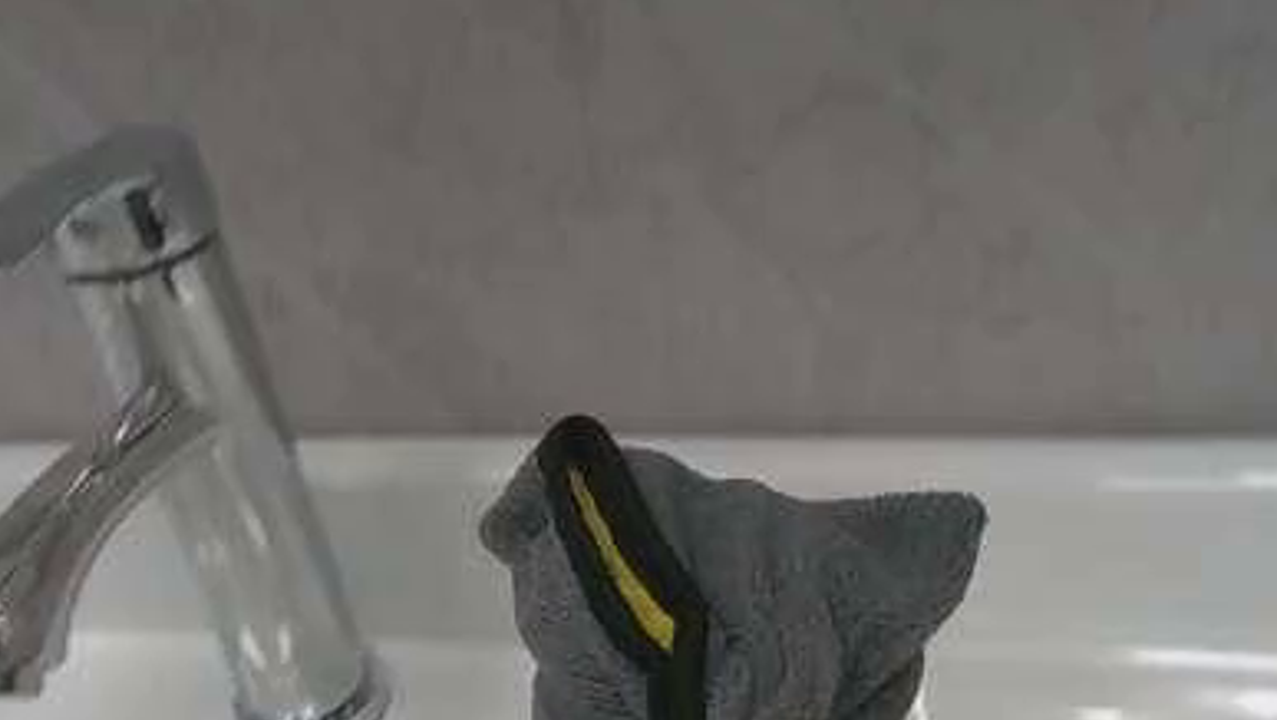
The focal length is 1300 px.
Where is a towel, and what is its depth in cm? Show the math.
Position in the image: (727, 632)
Edges: (524, 632), (909, 709)
Size in the image = √((909 − 524)² + (709 − 632)²) = 393 px
Physical size ≈ 6.6 cm
Distance from the camera = focal length × physical size ÷ size in the image = 1300 × 6.6 ÷ 393 = 21.8 cm
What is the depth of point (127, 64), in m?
0.392
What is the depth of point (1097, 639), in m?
0.371
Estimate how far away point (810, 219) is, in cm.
37.6
